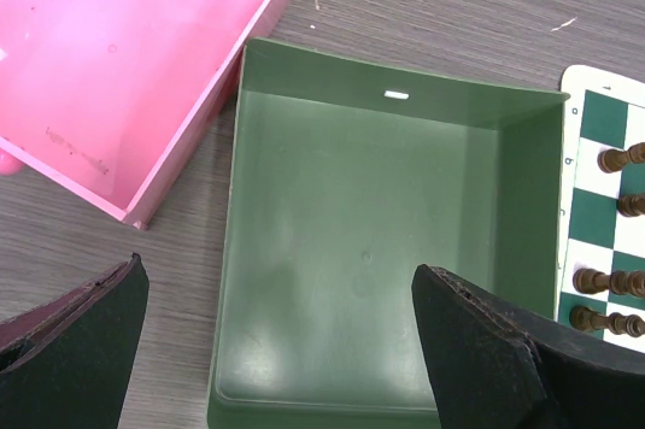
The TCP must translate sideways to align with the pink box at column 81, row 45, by 12.3 cm to the left.
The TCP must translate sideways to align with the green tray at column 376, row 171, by 5.9 cm to the right.
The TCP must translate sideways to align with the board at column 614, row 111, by 24.0 cm to the right.
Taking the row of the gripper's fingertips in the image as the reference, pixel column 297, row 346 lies below it.
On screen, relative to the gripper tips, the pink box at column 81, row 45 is higher.
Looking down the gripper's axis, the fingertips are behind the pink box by 18.1 cm.
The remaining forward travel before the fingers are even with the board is 19.5 cm.
